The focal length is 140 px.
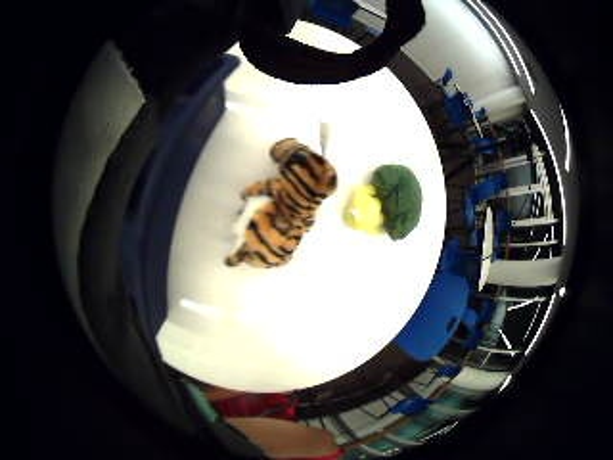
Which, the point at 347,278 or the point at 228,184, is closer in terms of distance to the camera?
the point at 228,184

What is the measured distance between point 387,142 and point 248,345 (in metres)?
0.51

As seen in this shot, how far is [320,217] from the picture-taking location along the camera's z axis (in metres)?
0.24

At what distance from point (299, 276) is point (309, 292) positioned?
3.5cm

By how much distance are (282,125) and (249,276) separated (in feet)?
0.81

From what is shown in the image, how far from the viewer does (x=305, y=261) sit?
231 mm

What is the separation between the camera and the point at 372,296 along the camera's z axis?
28.1 cm

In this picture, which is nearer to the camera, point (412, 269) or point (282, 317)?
point (282, 317)

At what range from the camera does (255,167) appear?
19.8cm

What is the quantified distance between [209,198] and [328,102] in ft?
0.91

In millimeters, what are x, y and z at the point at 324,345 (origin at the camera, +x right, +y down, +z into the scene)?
(28, 260, 239)

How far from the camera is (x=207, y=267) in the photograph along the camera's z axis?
179 millimetres

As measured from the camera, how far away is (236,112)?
18.0cm

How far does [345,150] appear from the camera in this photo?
249 millimetres

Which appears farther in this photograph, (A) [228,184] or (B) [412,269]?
(B) [412,269]

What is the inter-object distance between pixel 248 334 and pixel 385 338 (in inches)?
14.46

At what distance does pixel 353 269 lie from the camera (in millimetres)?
262

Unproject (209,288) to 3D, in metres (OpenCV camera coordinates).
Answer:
(-0.156, 0.103, 0.180)

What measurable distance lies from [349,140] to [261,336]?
1.300ft

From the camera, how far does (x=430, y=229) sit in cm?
35.9

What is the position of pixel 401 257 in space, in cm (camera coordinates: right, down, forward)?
(22.0, 8.9, 31.3)
